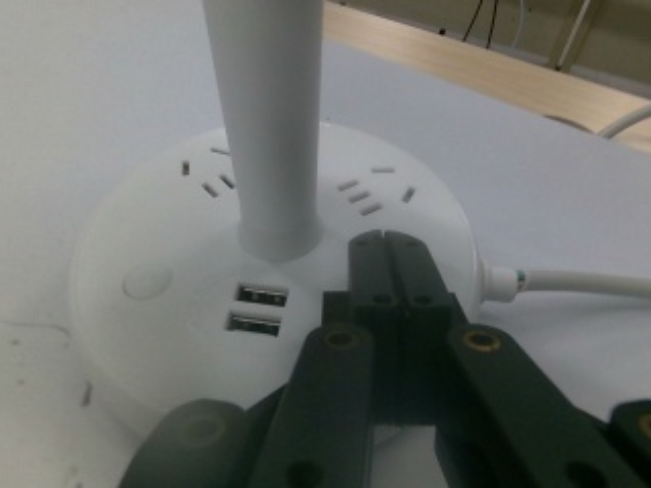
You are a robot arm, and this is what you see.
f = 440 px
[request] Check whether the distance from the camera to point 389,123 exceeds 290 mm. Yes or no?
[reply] No
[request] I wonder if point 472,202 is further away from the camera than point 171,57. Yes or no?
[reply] No
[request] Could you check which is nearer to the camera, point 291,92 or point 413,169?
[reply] Point 291,92
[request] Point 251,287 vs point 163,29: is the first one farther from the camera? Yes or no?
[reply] No
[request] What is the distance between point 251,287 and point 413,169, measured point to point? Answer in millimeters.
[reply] Approximately 69 mm
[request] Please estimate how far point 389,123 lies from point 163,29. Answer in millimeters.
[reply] Approximately 165 mm
